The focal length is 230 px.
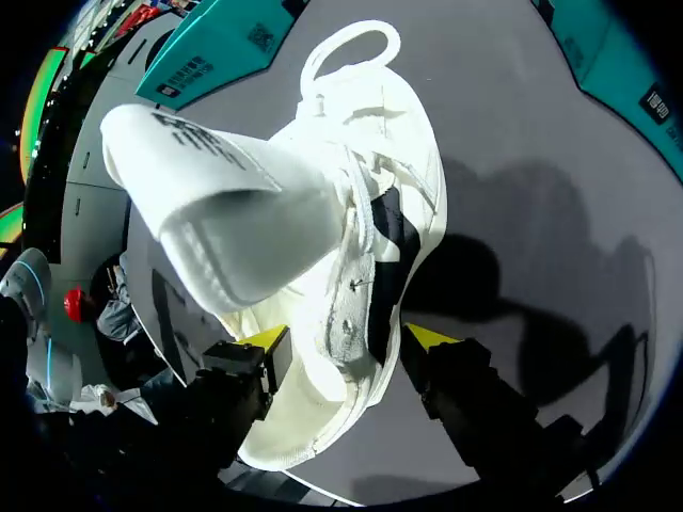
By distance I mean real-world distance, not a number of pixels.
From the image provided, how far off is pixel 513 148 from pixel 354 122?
13.2 centimetres

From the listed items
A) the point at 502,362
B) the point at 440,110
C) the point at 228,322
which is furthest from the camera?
the point at 440,110

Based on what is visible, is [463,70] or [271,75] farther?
[271,75]

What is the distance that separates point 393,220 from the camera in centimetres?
10.8

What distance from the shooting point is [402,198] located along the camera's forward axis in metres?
0.12

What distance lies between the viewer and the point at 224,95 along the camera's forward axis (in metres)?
0.28

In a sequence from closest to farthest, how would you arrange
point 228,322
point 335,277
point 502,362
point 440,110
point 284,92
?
point 335,277, point 228,322, point 502,362, point 440,110, point 284,92

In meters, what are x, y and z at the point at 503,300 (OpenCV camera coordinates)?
(0.118, 0.041, 0.138)

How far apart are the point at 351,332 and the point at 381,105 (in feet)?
0.40

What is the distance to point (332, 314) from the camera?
0.07 metres

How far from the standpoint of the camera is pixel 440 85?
0.508ft

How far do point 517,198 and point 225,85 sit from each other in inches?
17.75

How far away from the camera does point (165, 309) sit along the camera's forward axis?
349 mm

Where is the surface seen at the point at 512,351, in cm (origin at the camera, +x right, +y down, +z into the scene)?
(13.3, 8.5, 13.0)

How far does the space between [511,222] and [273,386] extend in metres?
0.18

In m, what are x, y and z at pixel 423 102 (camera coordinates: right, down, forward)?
(0.067, -0.125, 0.162)

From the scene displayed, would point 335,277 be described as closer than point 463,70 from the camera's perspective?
Yes

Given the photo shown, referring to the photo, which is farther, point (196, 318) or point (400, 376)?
point (196, 318)

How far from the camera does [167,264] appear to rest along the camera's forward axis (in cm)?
33.6

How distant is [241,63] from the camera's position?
22.6 centimetres

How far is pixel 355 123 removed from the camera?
109mm

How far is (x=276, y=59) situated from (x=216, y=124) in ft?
0.46

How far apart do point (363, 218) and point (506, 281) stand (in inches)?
5.18
